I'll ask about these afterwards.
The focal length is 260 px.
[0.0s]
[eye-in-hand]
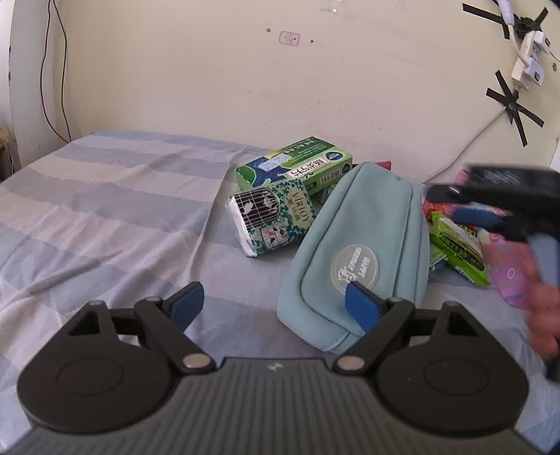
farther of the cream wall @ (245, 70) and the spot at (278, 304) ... the cream wall @ (245, 70)
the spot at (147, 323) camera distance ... 2.9 inches
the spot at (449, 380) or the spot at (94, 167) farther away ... the spot at (94, 167)
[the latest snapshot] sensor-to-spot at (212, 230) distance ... 8.7 inches
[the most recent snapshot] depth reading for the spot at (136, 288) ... 6.0 inches
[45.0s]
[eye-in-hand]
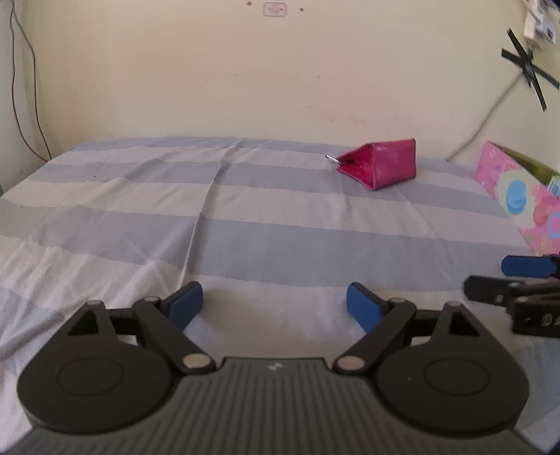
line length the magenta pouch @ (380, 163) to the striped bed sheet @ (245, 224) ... 6.2 inches
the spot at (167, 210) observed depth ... 8.8 inches
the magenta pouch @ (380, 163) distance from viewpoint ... 10.0 inches
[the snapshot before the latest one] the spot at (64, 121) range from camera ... 16.7 inches
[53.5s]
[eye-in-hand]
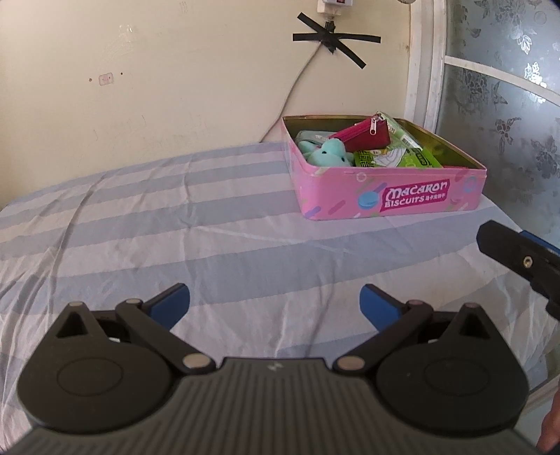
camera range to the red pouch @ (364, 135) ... 14.9 inches
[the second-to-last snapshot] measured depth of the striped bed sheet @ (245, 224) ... 8.3 inches
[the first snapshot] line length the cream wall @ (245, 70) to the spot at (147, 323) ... 16.7 inches
